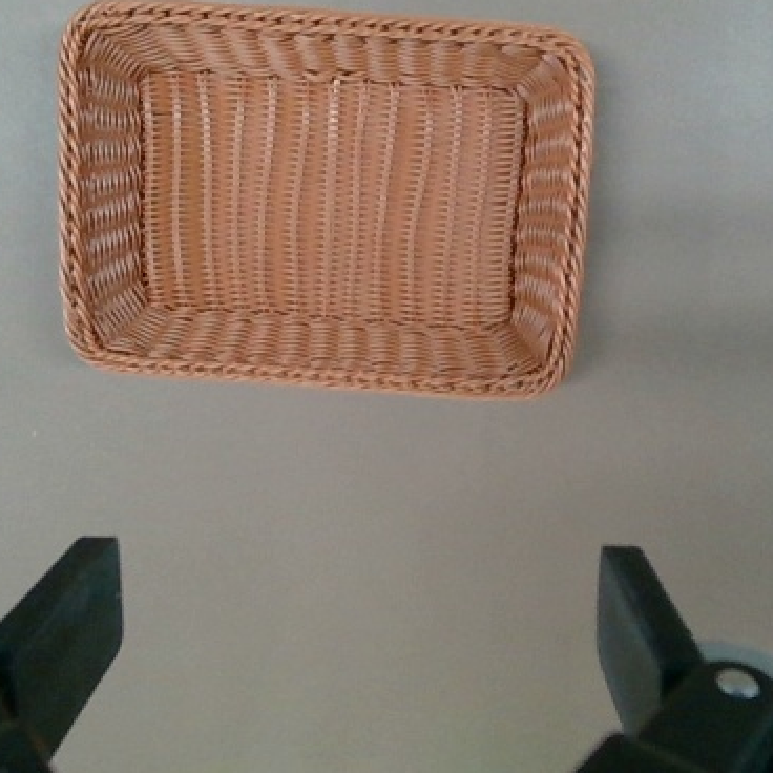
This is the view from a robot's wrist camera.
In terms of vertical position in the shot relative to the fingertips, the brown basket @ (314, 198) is further up.
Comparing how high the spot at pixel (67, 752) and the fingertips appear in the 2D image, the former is lower.
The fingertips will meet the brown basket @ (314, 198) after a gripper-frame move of 0.061 metres to the left, 0.085 metres up and 0.433 metres forward.
